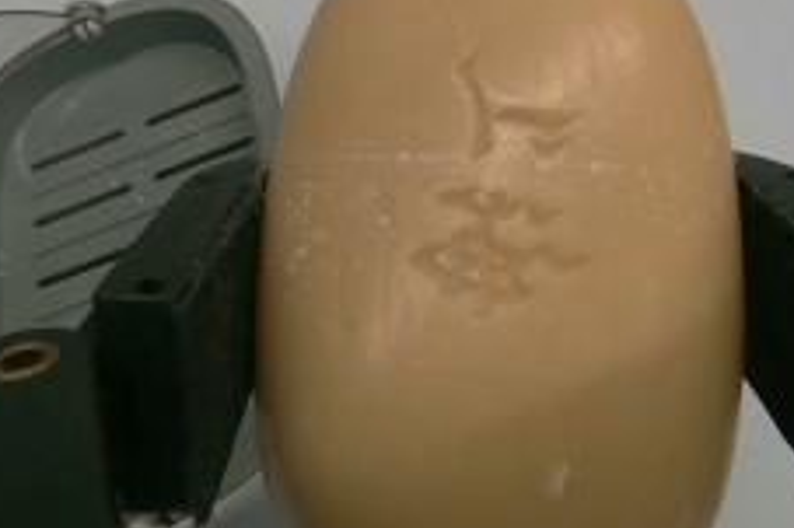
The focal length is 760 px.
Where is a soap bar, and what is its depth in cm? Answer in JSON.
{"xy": [498, 347], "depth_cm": 7.3}
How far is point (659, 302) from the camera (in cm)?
7.6
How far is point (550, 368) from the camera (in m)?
0.07
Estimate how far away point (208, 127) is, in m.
0.18
